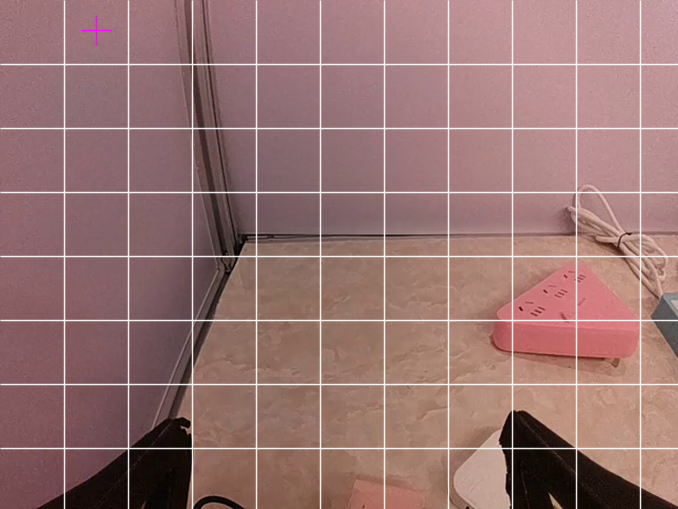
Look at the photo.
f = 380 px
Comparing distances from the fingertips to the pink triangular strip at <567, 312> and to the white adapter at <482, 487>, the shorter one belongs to the white adapter.
